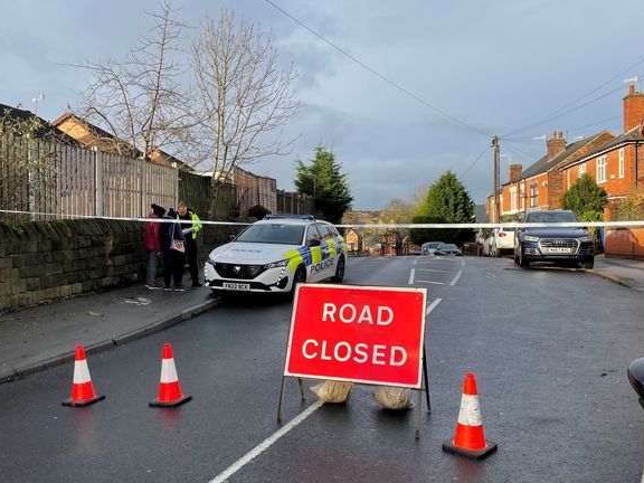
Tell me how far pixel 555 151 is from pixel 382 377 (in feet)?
191

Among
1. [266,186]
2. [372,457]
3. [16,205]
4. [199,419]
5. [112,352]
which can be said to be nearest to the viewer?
[372,457]

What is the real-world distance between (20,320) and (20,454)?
508cm

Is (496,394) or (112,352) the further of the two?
(112,352)

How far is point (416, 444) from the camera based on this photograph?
4667mm

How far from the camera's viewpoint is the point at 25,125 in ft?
33.7

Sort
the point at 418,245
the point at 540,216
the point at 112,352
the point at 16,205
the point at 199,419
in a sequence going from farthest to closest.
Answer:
the point at 418,245
the point at 540,216
the point at 16,205
the point at 112,352
the point at 199,419

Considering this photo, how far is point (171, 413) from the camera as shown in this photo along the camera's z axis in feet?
17.7

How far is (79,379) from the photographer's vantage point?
5663 mm

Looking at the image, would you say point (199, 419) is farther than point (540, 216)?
No

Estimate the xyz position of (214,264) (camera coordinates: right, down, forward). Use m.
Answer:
(-1.99, 0.42, 11.55)

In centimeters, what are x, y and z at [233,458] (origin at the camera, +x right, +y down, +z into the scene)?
(-61, 150, 433)

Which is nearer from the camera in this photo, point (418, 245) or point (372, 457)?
point (372, 457)

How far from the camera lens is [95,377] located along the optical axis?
6642mm

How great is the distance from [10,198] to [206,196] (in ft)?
28.0

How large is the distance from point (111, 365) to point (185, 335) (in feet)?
5.65

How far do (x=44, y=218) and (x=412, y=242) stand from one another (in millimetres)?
54490

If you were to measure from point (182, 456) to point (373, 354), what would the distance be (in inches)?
68.3

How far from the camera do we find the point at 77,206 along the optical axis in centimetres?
1182

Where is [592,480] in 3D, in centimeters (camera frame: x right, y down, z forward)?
(168, 149, 404)

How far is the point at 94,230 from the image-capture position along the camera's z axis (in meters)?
11.7

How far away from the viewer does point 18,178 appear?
32.6 feet

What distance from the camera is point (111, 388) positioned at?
20.3 ft
